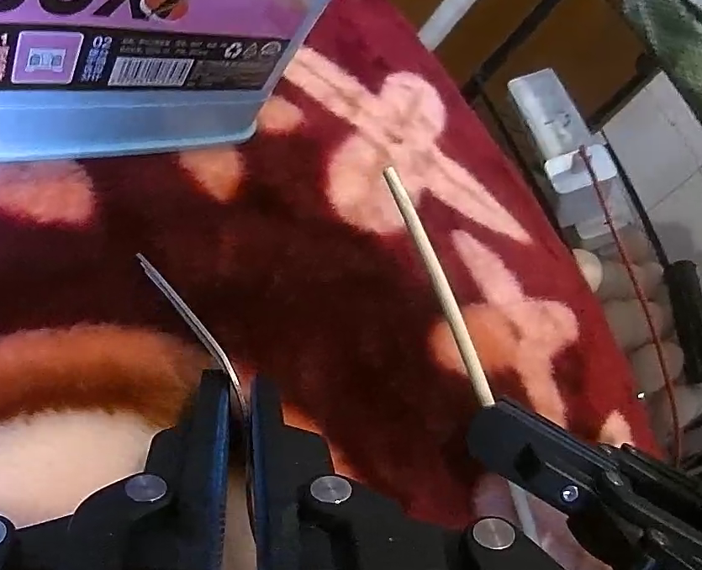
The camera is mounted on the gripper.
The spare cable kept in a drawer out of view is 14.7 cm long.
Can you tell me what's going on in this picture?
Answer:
Black mechanical grippers hold a thin metal piece and a pale stick above a patterned fuzzy blanket, with a plastic box nearby.
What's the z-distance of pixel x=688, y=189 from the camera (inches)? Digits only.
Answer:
22.8
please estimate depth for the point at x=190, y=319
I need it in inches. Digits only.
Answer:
5.3
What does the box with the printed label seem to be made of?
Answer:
Translucent plastic
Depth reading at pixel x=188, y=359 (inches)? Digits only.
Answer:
5.1
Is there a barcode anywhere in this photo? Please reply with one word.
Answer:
Yes
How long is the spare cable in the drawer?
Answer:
14.7 cm
